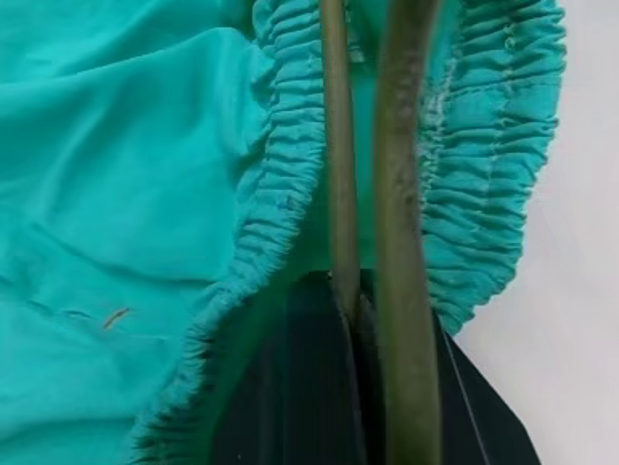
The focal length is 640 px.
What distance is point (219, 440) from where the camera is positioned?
0.213ft

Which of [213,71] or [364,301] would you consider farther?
[213,71]

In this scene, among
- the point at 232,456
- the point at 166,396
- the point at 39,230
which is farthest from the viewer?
the point at 39,230

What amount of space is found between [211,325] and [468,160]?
0.05 m

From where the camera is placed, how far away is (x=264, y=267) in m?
0.10

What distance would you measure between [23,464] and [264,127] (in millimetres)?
78

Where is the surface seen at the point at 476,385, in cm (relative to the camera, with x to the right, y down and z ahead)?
(1.8, 1.7, 7.2)

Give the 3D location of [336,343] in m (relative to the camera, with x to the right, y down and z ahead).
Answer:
(0.003, 0.012, 0.071)

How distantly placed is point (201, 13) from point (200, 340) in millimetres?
69

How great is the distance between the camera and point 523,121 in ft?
0.34

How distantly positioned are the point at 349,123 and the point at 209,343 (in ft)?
0.13

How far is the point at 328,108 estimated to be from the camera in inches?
3.68

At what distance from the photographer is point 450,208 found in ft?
0.34

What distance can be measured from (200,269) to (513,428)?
0.07 m

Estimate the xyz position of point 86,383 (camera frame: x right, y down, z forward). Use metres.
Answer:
(-0.042, 0.028, 0.117)

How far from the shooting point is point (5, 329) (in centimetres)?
12.3

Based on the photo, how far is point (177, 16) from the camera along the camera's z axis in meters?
0.13

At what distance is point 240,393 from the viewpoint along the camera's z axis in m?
0.07

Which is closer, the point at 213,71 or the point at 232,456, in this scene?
the point at 232,456

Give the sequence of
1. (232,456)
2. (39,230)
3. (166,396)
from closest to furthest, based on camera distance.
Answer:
(232,456) < (166,396) < (39,230)

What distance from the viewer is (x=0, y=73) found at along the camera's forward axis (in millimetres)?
127

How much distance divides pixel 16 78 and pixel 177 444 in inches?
3.23
